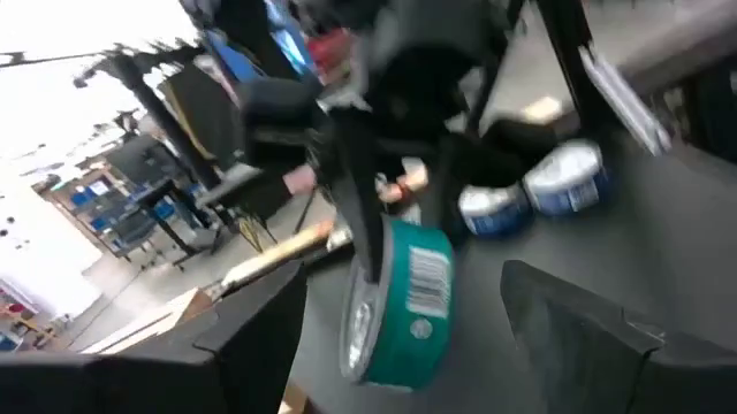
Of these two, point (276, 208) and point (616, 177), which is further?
point (276, 208)

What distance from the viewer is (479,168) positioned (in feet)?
0.71

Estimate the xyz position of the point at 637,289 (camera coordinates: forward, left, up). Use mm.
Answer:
(291, -209, -62)

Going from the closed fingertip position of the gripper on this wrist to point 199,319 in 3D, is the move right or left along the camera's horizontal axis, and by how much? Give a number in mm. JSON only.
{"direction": "left", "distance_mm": 42}

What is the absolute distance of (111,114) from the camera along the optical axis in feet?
13.39

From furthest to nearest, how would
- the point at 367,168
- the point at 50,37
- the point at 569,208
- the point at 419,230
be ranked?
the point at 50,37 → the point at 569,208 → the point at 367,168 → the point at 419,230

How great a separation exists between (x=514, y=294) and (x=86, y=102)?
512.6 cm

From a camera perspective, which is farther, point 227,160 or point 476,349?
point 227,160

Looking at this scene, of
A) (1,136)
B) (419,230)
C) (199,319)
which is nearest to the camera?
(199,319)

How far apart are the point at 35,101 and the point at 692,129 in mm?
5325

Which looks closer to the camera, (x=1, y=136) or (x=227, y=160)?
(x=227, y=160)

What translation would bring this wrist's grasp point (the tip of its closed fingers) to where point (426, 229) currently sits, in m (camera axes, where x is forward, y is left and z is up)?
(0.070, -0.016, 0.010)

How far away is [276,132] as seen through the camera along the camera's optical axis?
20.7 centimetres

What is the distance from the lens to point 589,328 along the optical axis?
0.07m

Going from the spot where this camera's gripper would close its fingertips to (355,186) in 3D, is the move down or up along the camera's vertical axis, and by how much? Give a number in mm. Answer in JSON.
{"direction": "up", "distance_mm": 31}

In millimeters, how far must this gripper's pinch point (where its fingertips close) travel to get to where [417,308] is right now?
49

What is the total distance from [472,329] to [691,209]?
0.22 metres

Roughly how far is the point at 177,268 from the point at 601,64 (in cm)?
464.9

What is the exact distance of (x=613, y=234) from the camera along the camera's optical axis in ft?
1.14

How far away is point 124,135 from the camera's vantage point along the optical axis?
4100 mm

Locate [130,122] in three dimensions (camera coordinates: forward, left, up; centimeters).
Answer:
(416.2, 271.6, 99.5)

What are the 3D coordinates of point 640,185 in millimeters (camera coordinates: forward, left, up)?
(376, -274, 25)

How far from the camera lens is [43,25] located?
9.862 ft

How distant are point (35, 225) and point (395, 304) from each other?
222.80 inches

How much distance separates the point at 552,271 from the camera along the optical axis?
350 mm

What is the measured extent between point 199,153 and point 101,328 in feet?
13.22

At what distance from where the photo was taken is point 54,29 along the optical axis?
9.932 feet
